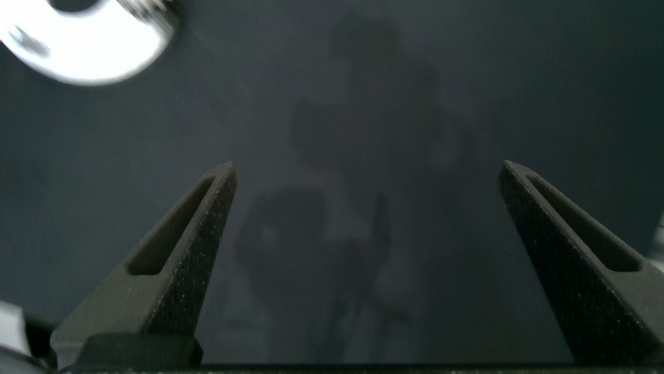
What's the camera depth reading for the disc near 93,42?
Options: 0.27 m | 0.52 m
0.27 m
how much behind the spot at pixel 517,191 is the spot at pixel 518,142
Options: 0.11 m | 0.39 m | 0.20 m | 0.74 m
0.20 m
What's the camera depth reading for the spot at pixel 392,58?
Options: 0.30 m | 1.57 m | 0.90 m | 0.52 m
0.30 m
From the camera's point of view, is the spot at pixel 35,68 or the spot at pixel 612,309 farther away?
Options: the spot at pixel 612,309 | the spot at pixel 35,68
the spot at pixel 35,68
how far away is the spot at pixel 564,311 from the camera in this shot
Options: 0.20 m | 0.09 m
0.09 m
What's the distance from my viewpoint to the spot at pixel 388,240?
Options: 0.30 m | 0.06 m | 0.14 m
0.30 m
